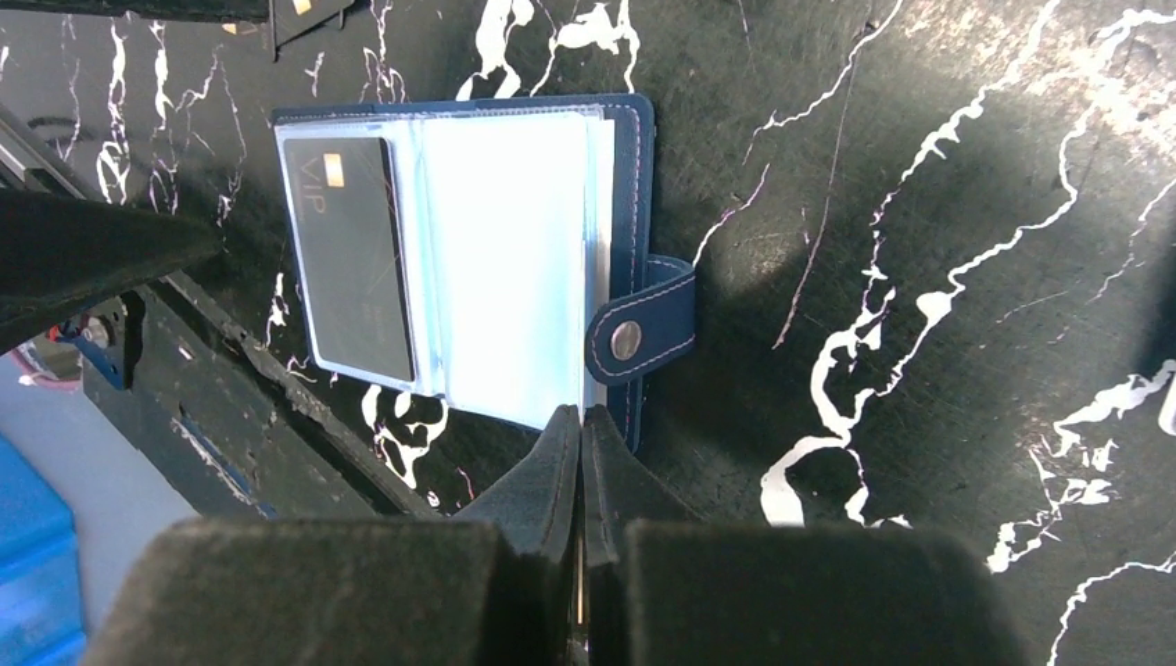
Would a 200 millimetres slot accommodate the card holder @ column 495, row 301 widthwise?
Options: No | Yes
Yes
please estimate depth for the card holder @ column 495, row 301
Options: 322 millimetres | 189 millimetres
189 millimetres
